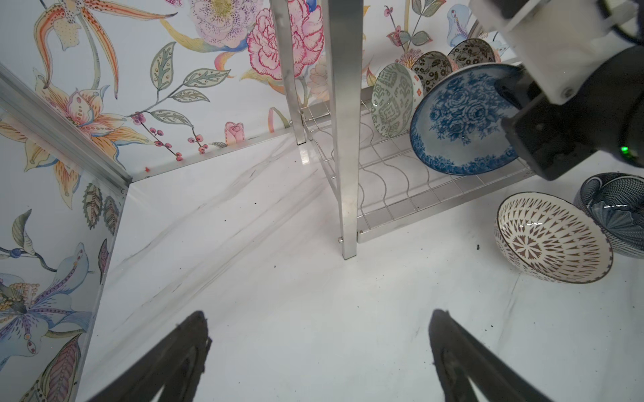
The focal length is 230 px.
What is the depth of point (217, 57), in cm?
42.5
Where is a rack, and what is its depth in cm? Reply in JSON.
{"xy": [342, 139], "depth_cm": 17.3}
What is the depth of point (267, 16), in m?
0.41
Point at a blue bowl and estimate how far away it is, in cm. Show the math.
Location: (460, 121)
Opposite edges: (461, 175), (466, 66)
Span in pixels = sqrt((466 - 461)**2 + (175 - 66)**2) = 109 px
Physical span ~ 12.5 cm
Depth = focal length * physical span / span in pixels = 230 * 12.5 / 109 = 26.4 cm
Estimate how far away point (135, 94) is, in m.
0.42
